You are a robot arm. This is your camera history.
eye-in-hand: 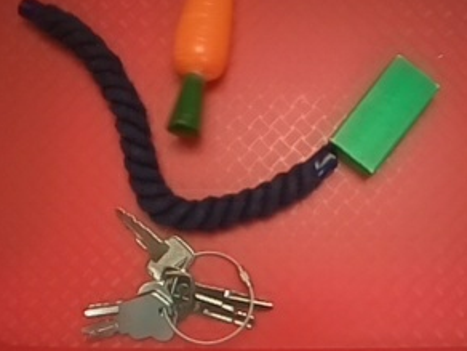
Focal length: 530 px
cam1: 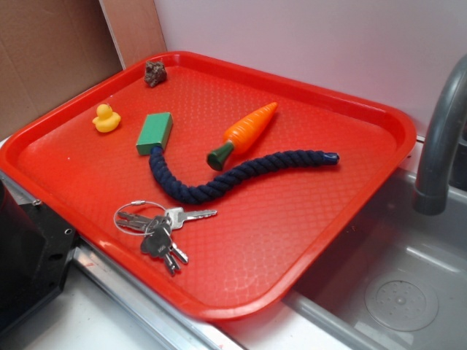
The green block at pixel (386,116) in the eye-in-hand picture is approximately 1.2 in in width.
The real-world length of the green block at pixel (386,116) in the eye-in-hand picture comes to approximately 2.4 in.
